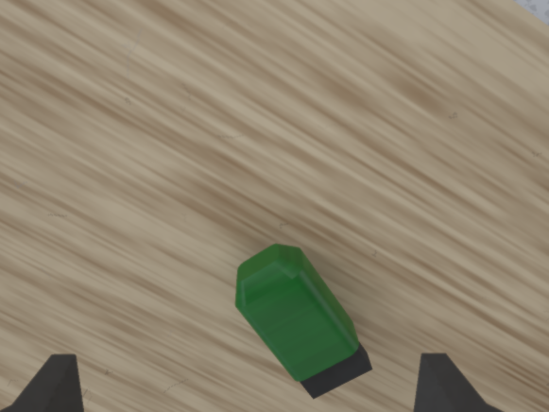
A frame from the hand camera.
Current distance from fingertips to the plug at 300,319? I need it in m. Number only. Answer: 0.030
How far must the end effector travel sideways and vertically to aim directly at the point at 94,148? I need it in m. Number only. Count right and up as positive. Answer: (-0.048, +0.050)
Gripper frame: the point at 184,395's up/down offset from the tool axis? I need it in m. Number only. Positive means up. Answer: -0.046
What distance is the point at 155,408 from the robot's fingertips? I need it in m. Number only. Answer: 0.079
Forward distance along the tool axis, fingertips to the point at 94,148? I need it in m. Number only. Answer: 0.045
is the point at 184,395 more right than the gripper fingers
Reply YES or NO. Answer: NO
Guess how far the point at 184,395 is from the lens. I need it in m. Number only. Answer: 0.172
